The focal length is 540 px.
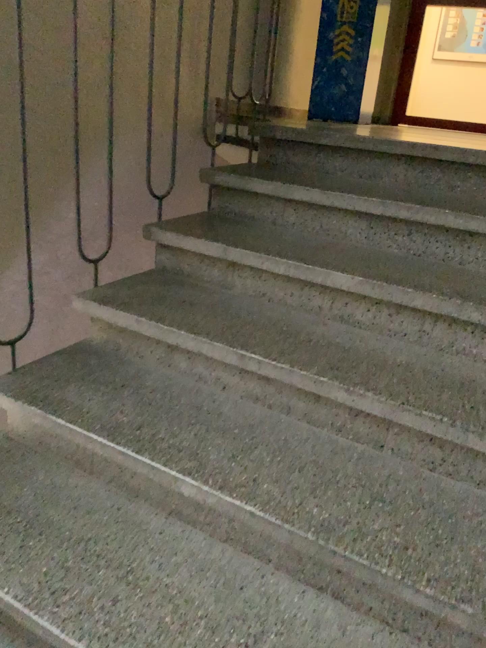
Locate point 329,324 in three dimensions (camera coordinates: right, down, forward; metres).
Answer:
(0.25, 0.02, 1.53)

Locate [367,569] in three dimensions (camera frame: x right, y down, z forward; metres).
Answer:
(0.22, 0.45, 0.96)

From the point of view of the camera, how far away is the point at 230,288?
1694mm

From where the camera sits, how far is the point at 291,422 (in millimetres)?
1334

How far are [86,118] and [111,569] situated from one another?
1.53 meters

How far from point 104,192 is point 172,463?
1319 millimetres

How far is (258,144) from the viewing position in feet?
7.06

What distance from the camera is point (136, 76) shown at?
2168mm

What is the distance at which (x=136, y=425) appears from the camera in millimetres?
1279

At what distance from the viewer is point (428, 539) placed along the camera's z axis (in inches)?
39.8

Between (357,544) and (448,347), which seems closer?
(357,544)

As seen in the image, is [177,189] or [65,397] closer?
[65,397]

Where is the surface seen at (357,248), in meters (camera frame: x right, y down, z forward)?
(0.36, -0.22, 1.69)

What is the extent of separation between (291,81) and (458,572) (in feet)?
11.6

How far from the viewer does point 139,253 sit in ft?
8.30

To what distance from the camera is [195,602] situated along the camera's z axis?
1.04m

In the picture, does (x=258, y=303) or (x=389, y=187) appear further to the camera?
(x=389, y=187)

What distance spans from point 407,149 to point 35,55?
1251mm

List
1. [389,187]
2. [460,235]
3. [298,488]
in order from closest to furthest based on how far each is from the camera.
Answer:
[298,488] < [460,235] < [389,187]

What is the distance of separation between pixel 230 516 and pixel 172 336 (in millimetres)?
505

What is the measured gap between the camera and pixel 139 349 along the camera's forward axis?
1.56m

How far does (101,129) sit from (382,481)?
1605 millimetres

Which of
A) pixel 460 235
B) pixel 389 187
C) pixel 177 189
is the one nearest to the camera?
pixel 460 235
